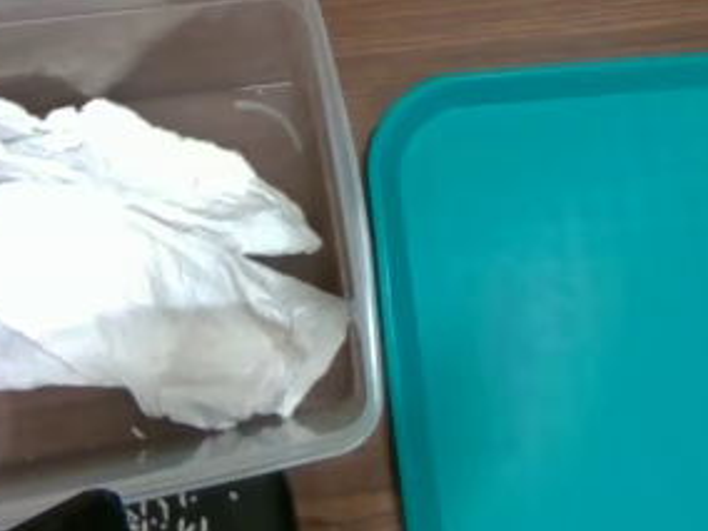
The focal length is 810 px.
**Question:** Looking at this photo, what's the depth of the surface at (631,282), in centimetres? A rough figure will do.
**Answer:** 39 cm

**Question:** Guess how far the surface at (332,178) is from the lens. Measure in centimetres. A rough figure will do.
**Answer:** 31 cm

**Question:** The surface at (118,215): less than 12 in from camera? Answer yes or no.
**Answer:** no

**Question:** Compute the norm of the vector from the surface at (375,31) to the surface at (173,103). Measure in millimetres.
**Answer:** 104 mm

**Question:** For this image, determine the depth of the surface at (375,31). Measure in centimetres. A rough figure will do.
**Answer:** 42 cm

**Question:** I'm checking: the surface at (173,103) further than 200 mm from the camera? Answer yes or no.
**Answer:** yes

